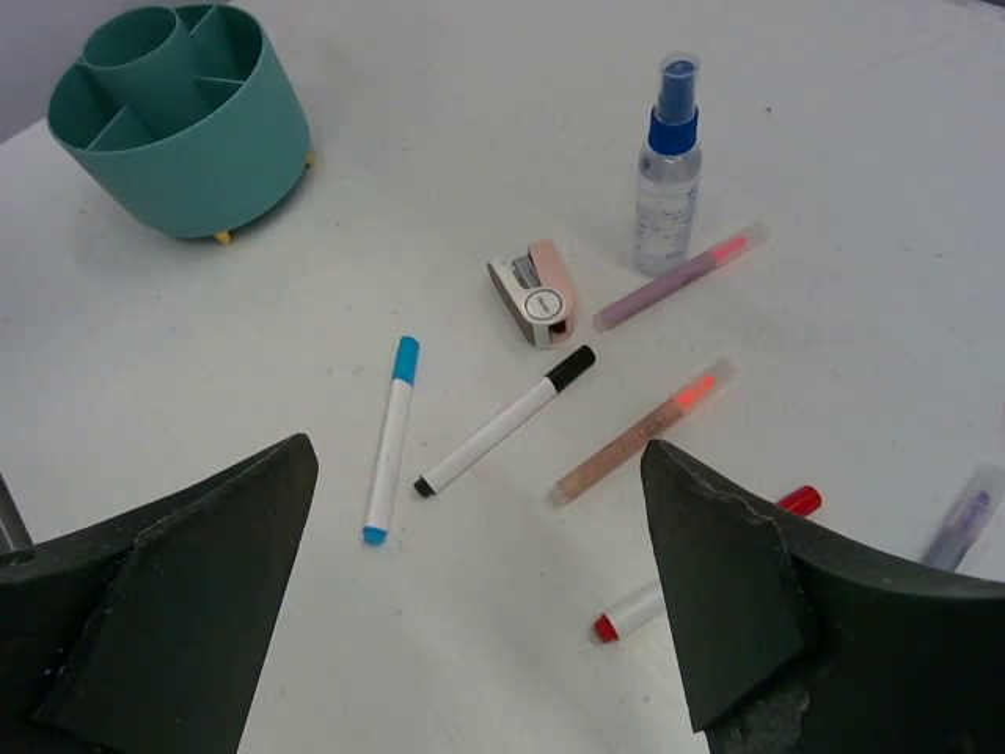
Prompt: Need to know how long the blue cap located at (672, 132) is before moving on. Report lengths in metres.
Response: approx. 0.043 metres

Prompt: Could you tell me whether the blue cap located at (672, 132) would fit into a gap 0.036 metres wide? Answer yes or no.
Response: yes

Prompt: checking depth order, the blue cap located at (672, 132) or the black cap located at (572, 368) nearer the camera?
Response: the blue cap

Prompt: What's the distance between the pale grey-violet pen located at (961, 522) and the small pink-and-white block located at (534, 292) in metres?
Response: approx. 0.233 metres

